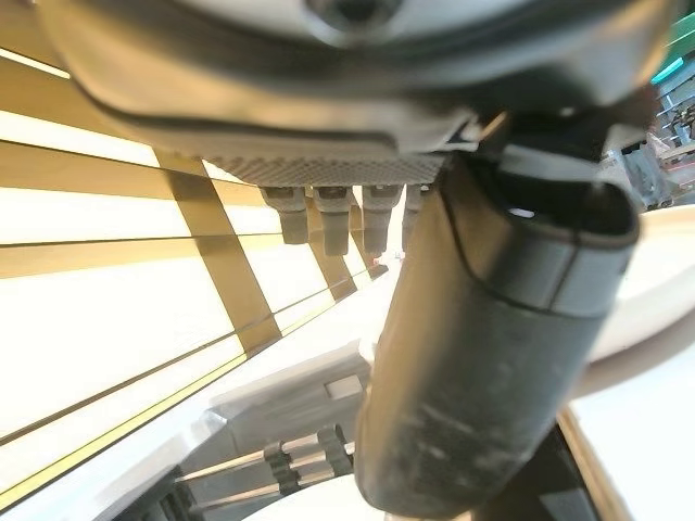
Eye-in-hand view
> distance from camera to pixel (483, 43), in cm? Roughly is fine. Reply in plain English.
Measured from the camera, pixel (483, 43) is 4 centimetres away.
> Camera-to-pixel (458, 420) range, in cm? Roughly is fine. Reply in plain English.
The distance from the camera to pixel (458, 420) is 7 centimetres.
> Estimate how far from the lens pixel (540, 447) is. Report lengths in cm. Roughly is fine. Reply in plain English.
Looking through the camera, pixel (540, 447) is about 10 centimetres away.
> Which one's further back, pixel (311, 478) or pixel (541, 229)? Reply in plain English.
Between pixel (311, 478) and pixel (541, 229), the greater distance from the camera belongs to pixel (311, 478).
